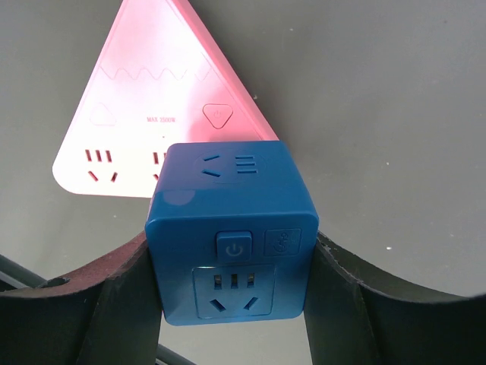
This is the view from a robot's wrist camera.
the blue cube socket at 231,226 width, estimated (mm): 58
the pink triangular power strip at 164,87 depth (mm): 152
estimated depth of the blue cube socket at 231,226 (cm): 10
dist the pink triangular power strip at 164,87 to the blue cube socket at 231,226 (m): 0.09
